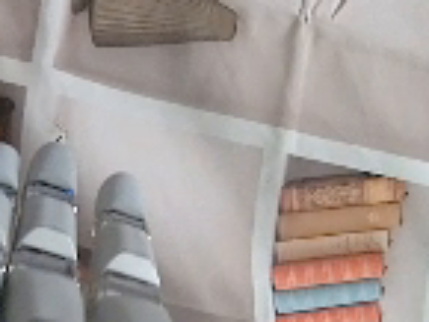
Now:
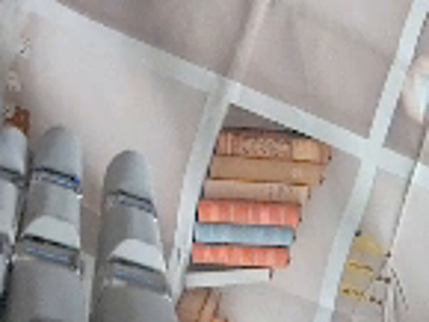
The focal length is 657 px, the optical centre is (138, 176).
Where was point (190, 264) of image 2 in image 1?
out of view
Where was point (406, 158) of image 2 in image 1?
out of view
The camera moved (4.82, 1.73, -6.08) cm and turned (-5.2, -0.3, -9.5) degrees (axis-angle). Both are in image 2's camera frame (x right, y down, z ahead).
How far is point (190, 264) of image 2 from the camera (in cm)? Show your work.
Match in image 1: out of view, so can't triangulate
Depth by eye ≈ 59.7 cm
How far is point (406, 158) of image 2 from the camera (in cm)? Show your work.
Match in image 1: out of view, so can't triangulate
Depth by eye ≈ 62.7 cm
